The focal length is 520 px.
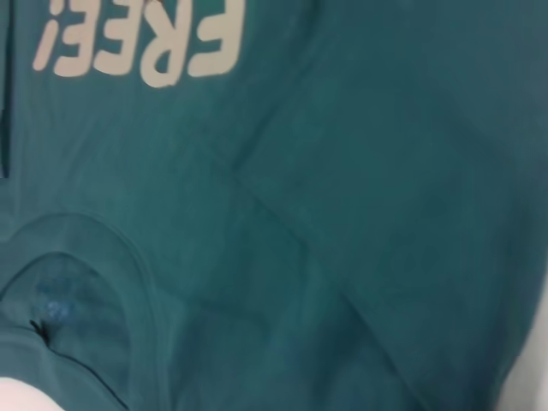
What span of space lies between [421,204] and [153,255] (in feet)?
0.47

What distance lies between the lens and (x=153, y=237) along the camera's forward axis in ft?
0.90

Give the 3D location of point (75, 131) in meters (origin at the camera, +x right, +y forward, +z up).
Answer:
(-0.125, 0.322, 0.047)

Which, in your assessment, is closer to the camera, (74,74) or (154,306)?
(154,306)

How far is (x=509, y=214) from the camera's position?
18.7 centimetres

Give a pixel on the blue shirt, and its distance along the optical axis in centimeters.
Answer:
[342, 171], 22.3 centimeters

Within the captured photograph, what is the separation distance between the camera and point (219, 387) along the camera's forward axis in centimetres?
23.9

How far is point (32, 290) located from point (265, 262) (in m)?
0.17

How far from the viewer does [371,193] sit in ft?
0.70

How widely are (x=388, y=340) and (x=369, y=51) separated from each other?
12.1 cm

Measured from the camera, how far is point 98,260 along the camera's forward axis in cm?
29.5

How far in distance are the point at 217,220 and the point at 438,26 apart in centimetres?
13.1

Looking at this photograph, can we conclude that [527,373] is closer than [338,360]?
Yes

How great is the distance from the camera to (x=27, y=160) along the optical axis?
1.125ft

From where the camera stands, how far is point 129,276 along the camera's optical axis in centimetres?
28.0

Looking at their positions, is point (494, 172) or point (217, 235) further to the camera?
point (217, 235)

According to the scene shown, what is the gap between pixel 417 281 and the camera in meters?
0.20

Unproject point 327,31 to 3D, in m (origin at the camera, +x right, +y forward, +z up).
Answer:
(0.022, 0.238, 0.081)
